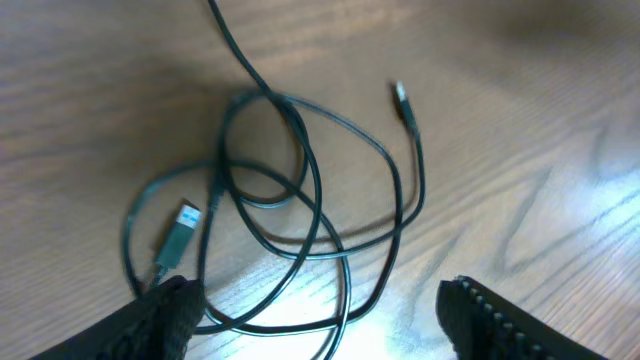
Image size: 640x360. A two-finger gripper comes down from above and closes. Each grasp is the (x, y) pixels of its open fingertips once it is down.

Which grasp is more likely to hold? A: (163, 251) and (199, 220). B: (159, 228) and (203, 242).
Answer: B

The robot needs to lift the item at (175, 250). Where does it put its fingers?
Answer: [[151, 232], [205, 251]]

